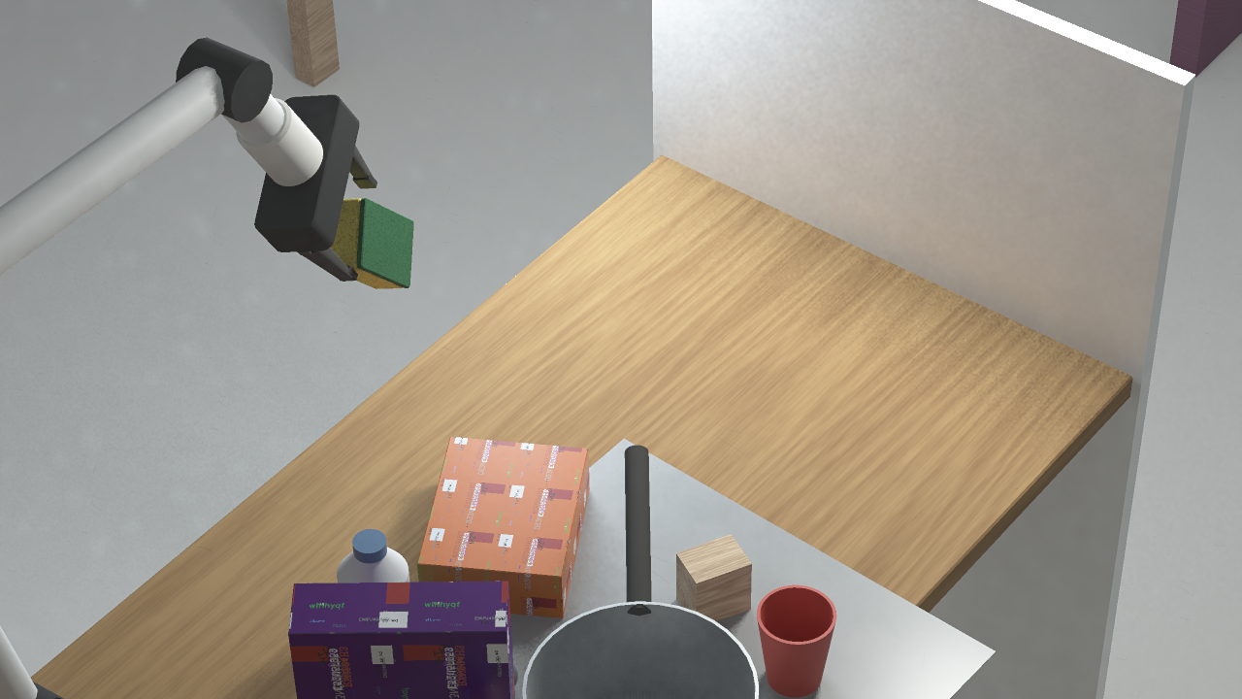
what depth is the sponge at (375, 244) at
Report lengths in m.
2.63 m
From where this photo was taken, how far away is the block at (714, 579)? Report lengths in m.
2.63 m
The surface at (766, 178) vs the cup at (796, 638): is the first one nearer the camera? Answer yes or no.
no
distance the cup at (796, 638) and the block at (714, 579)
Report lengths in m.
0.09 m
